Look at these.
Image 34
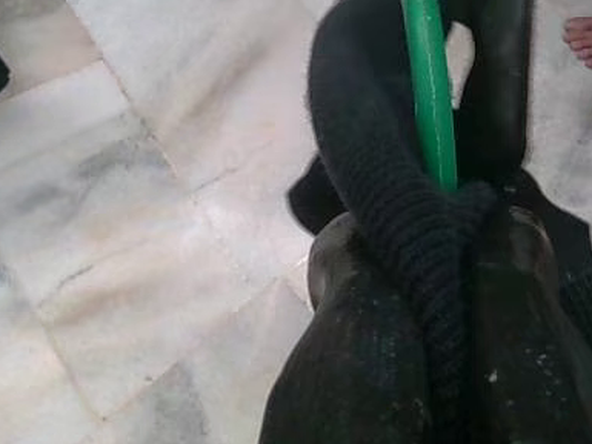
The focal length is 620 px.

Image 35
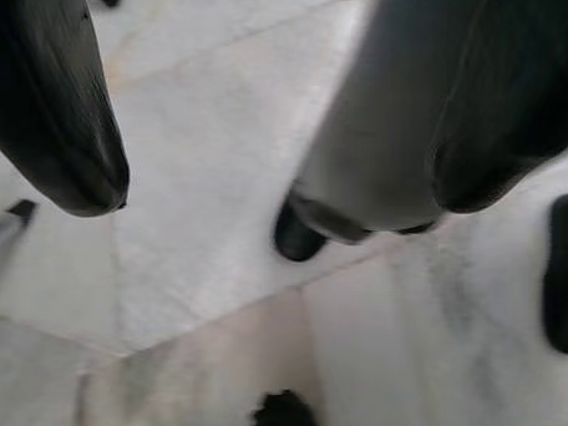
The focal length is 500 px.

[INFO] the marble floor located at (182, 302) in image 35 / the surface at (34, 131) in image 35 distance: 52.2 cm
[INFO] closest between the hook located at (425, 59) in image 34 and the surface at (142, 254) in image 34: The hook located at (425, 59) in image 34
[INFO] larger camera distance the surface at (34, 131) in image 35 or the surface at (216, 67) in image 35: The surface at (216, 67) in image 35
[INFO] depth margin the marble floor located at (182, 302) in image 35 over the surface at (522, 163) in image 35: 48.7 cm
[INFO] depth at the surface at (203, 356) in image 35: 55.8 cm
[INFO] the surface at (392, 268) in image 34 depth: 7.0 cm
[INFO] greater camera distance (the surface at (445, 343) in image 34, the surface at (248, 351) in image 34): The surface at (248, 351) in image 34
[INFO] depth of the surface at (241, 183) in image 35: 58.8 cm
